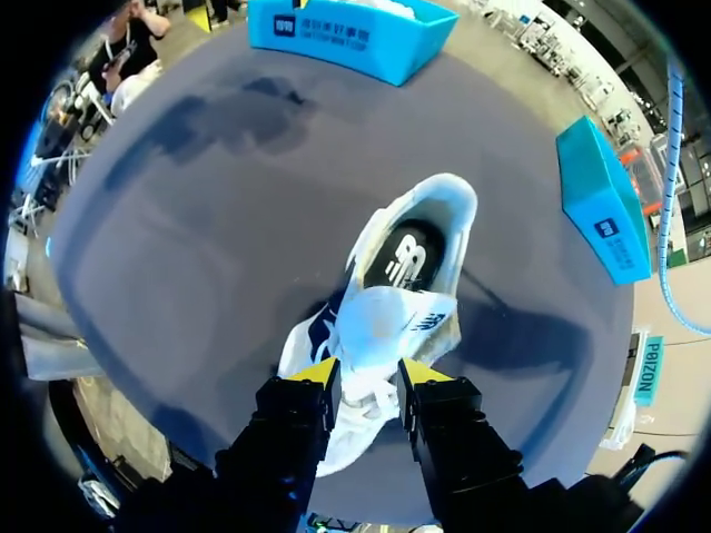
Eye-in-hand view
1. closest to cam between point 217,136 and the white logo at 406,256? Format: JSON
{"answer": "white logo at 406,256"}
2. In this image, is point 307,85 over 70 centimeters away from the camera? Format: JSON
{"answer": false}
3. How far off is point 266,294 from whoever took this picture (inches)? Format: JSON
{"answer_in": 9.0}
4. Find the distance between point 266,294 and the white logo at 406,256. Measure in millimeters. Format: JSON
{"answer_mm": 145}
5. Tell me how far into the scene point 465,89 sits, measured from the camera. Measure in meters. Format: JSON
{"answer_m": 0.360}
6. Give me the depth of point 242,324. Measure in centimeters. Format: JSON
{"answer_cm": 21.7}
